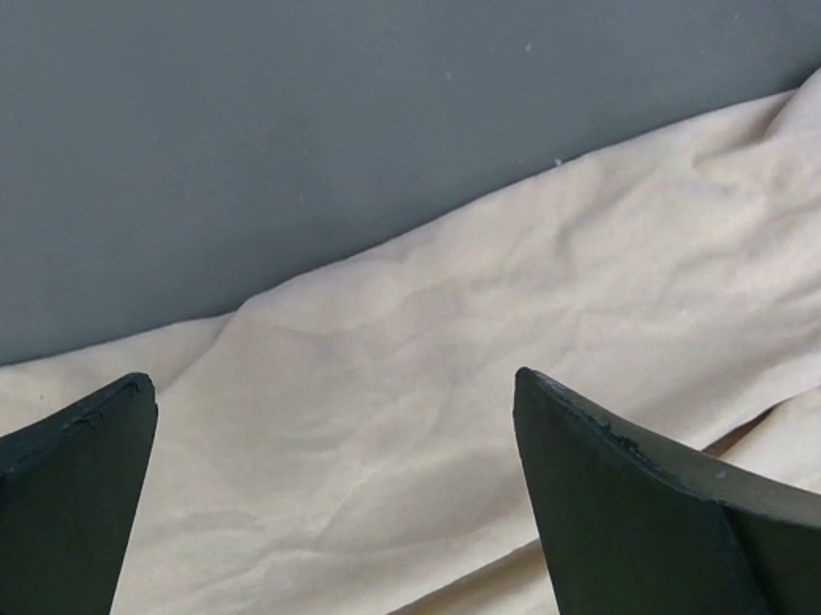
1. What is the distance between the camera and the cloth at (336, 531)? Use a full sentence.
The cloth appears at a camera distance of 222 mm.
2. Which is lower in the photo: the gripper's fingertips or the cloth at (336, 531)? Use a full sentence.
In the photo, the cloth at (336, 531) appears lower than the gripper's fingertips.
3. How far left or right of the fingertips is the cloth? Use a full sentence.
The left/right gap between the gripper fingers and the cloth measures 2 mm right.
